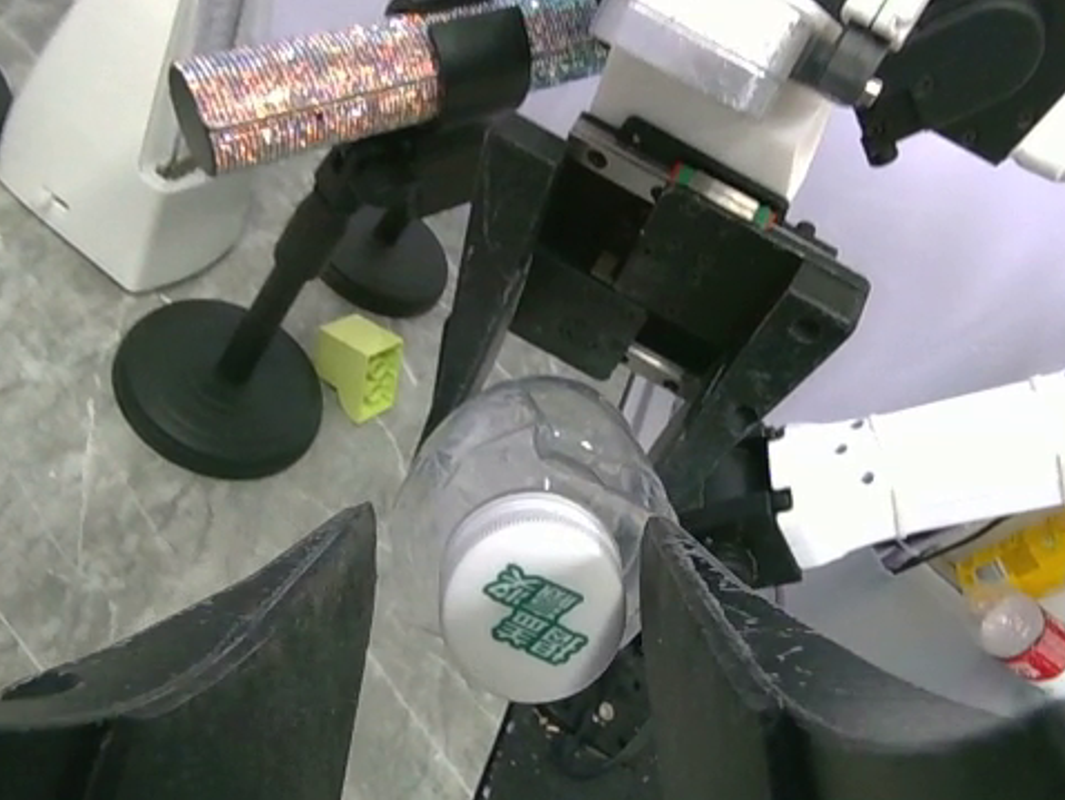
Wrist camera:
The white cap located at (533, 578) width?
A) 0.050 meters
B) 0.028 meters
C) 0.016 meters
B
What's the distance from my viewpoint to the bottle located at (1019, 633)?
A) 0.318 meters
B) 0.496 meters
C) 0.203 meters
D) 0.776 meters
D
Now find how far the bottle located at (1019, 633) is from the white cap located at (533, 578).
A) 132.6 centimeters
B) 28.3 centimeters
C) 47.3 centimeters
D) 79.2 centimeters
D
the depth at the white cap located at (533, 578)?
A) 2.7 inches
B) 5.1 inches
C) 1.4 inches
B
